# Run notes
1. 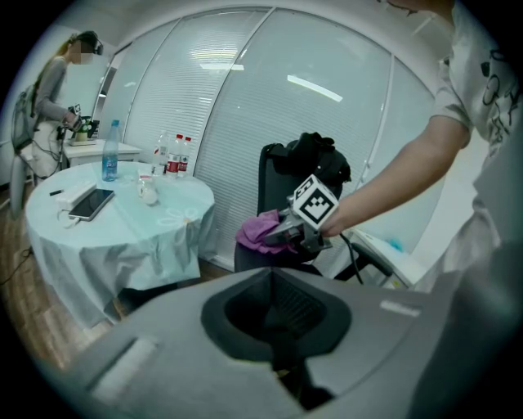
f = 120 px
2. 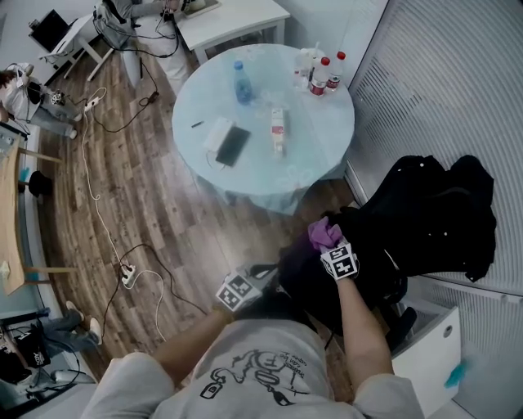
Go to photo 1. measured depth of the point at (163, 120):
71.6 cm
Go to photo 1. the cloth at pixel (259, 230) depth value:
27.4 cm
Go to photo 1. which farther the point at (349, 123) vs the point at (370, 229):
the point at (370, 229)
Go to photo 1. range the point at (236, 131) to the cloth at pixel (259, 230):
72.9 cm
